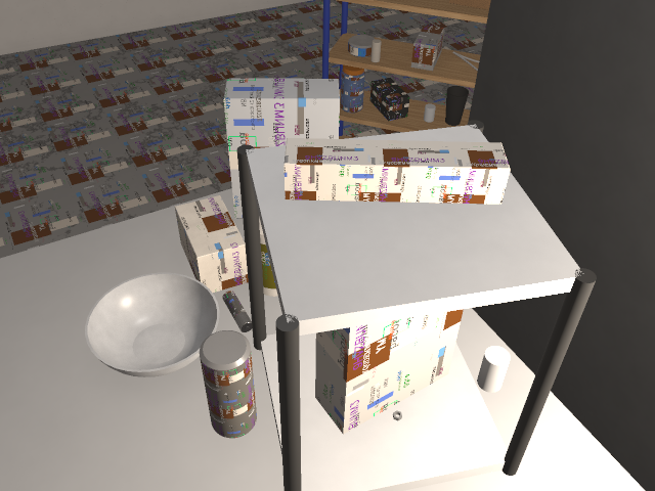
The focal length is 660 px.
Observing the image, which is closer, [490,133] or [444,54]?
[490,133]

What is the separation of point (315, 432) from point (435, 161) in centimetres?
34.8

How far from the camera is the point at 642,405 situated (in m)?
1.139

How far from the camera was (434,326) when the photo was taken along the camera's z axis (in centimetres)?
71.9

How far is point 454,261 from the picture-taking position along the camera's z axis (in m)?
0.546

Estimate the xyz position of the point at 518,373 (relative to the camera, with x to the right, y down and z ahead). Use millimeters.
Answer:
(240, 162, 836)

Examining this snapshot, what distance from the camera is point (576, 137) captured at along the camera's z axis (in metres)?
1.079

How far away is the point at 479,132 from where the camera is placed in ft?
2.267

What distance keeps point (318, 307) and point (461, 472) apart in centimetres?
32.9

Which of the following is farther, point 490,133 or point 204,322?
point 490,133

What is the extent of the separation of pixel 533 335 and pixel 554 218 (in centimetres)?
28.2

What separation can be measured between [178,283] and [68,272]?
0.613 feet

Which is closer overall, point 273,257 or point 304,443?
point 273,257

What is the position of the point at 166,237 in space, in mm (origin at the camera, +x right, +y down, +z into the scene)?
(-246, -12, 1013)

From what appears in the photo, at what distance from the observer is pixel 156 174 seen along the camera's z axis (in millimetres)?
2466

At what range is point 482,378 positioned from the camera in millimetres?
808

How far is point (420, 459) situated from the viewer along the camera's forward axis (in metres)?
0.727
